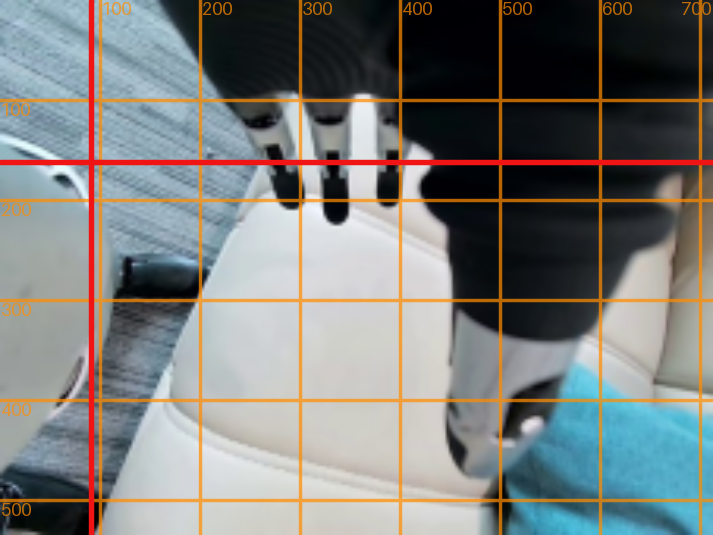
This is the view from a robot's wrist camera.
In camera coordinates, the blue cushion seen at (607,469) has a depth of 24.8 centimeters.
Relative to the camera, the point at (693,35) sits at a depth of 3.7 centimeters.
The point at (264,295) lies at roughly 23.7 centimeters from the camera.
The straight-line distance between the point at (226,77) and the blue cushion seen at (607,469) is 32.9 centimeters.
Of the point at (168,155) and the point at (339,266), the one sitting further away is the point at (168,155).
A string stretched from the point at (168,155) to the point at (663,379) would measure 80.7 centimeters.
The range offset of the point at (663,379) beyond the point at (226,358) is 23.0 centimeters.
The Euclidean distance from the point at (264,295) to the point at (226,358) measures 4.9 centimeters.
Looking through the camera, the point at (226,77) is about 7.5 centimeters away.
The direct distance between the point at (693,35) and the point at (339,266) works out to 20.9 centimeters.
